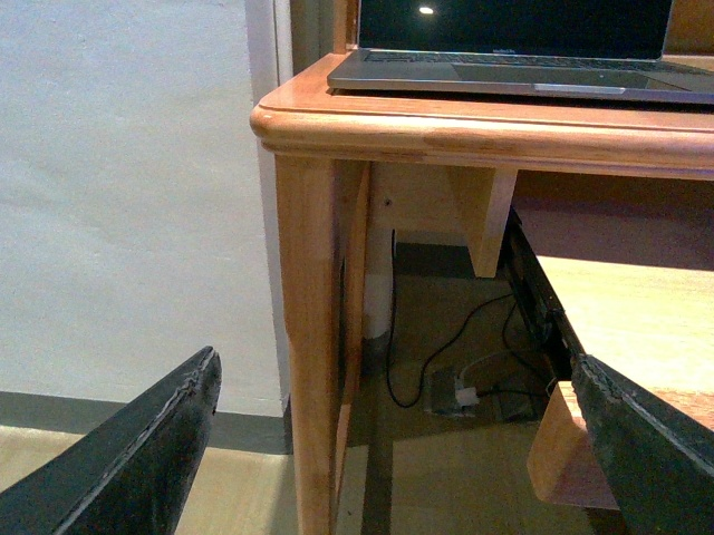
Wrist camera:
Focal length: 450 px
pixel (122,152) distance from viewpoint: 59.5 cm
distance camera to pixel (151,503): 7.4 cm
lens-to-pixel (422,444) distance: 96.3 cm
